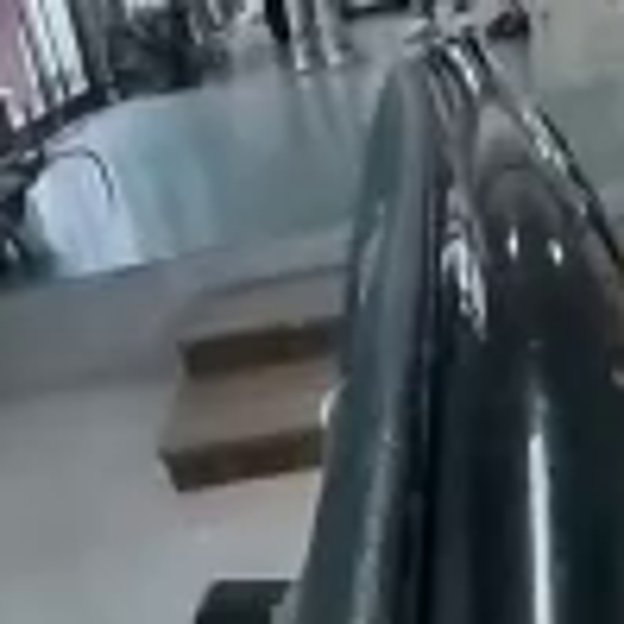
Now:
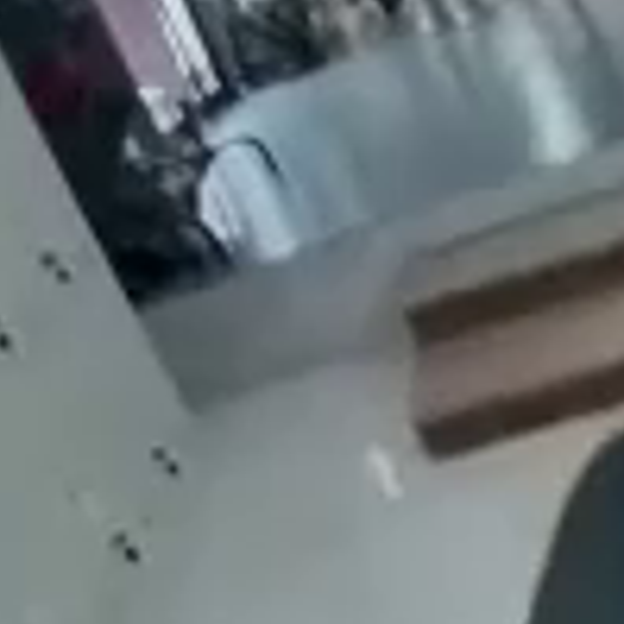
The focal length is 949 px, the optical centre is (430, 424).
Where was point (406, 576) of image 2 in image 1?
[122, 594]
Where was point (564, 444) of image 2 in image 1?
[290, 493]
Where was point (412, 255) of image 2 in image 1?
[203, 291]
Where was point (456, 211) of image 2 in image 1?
[264, 252]
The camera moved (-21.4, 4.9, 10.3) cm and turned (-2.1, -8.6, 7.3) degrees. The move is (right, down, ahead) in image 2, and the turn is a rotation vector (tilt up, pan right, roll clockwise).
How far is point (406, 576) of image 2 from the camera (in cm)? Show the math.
In image 1: (122, 594)
Lens distortion: too large to triangulate
Estimated depth ≈ 160.4 cm
